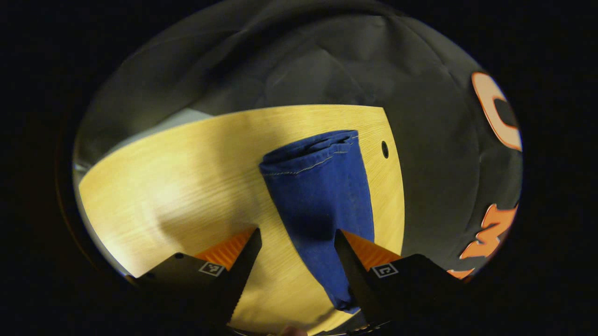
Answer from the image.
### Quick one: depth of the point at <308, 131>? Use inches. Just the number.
8

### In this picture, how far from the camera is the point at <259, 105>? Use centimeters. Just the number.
54

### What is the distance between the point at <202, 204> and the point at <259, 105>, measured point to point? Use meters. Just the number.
0.55

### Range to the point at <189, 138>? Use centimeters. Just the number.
11

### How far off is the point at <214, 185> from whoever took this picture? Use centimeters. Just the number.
12

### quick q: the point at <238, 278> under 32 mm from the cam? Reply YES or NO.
NO

